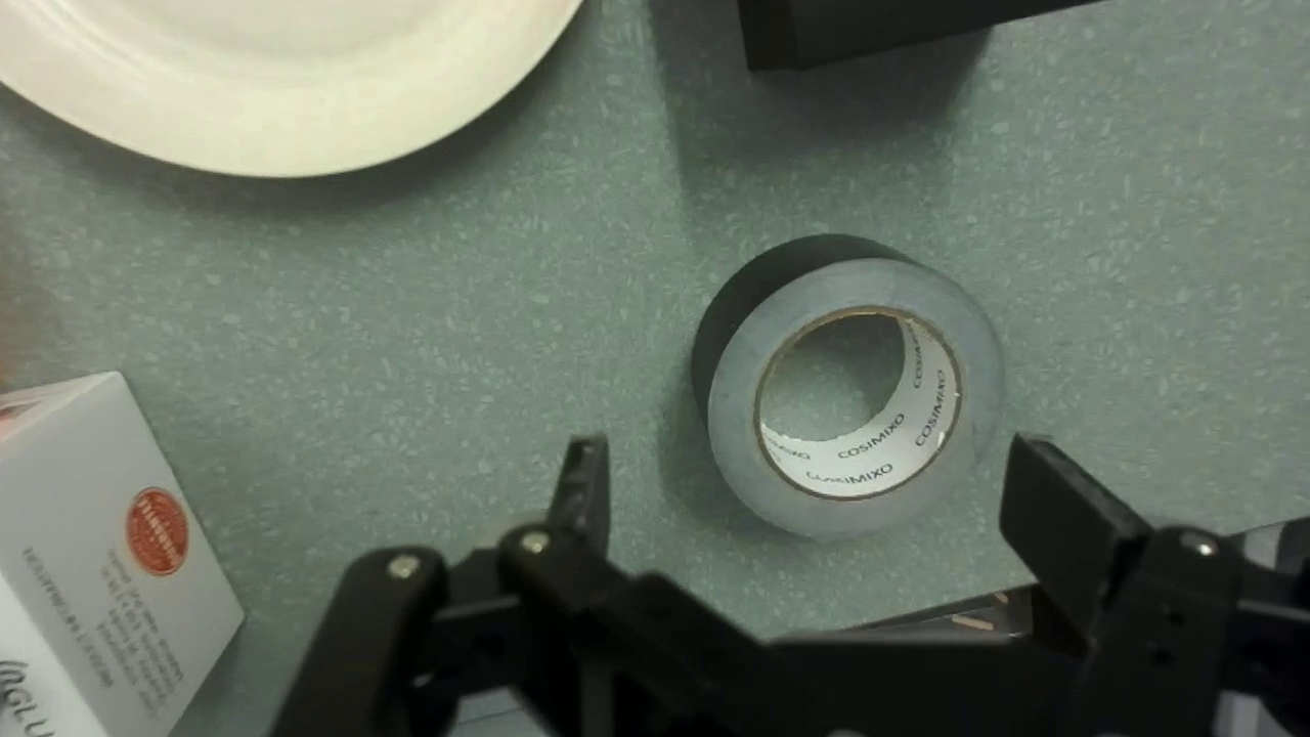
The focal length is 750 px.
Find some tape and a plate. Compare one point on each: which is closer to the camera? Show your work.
Tape: pixel (834, 487), depth ≈ 30.7 cm
Plate: pixel (252, 88), depth ≈ 27.1 cm
Compare the depths: 27.1 < 30.7
Closer to the camera: plate
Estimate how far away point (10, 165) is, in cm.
28.2
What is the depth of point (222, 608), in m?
0.342
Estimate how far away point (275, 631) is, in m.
0.363
